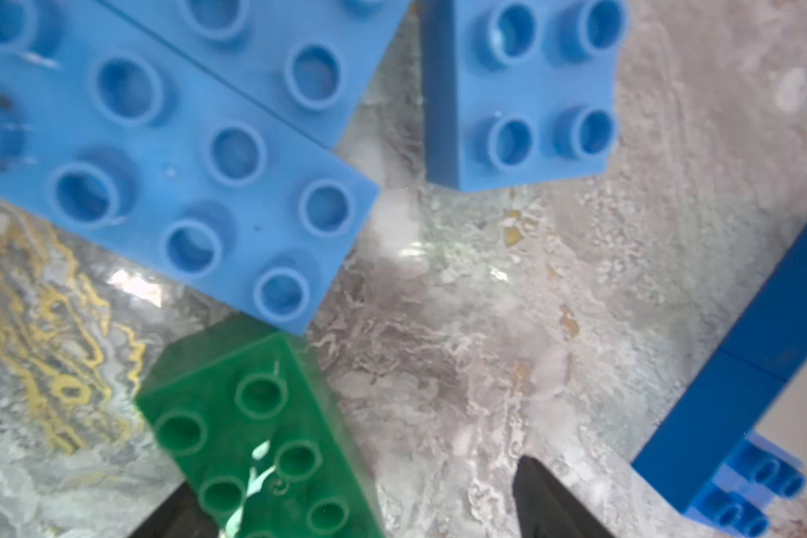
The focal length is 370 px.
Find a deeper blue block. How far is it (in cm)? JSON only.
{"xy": [63, 114], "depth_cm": 5.4}
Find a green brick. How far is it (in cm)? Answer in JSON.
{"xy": [316, 497], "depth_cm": 7.6}
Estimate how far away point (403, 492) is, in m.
0.114
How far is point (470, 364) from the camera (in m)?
0.105
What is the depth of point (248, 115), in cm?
5.9
